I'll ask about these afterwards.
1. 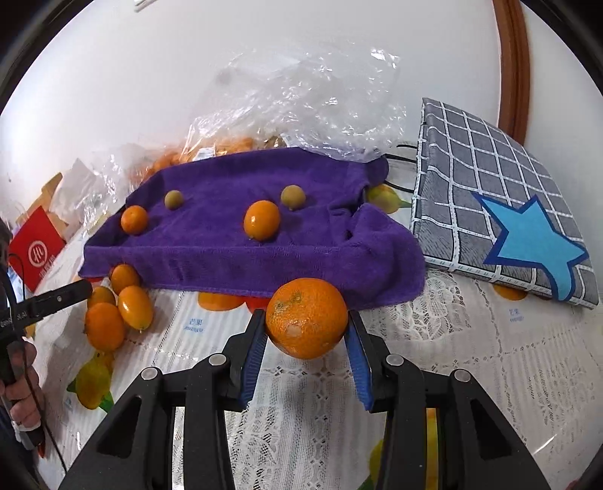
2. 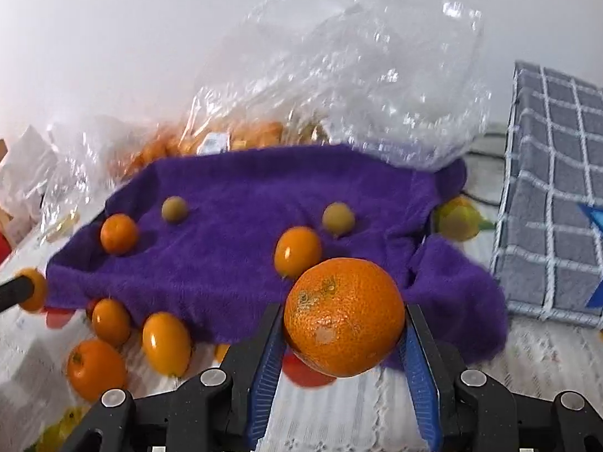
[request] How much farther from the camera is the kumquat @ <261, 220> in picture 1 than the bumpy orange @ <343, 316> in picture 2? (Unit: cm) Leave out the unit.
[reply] 9.5
